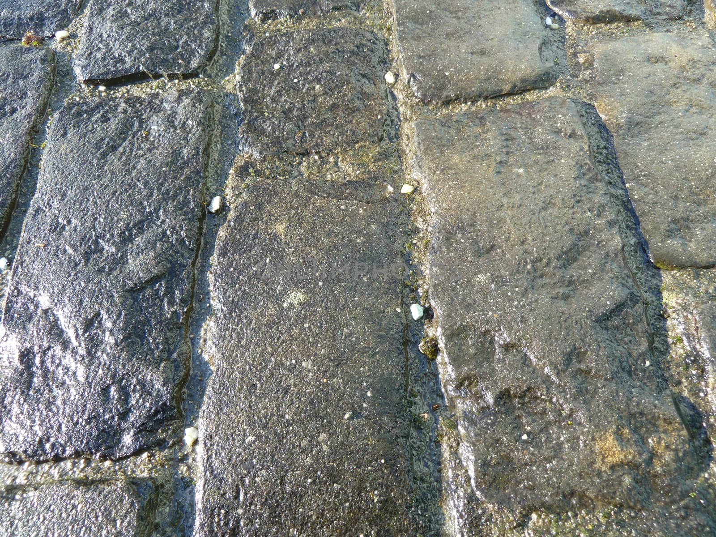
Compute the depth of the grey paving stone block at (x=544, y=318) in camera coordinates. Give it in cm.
31.0 cm.
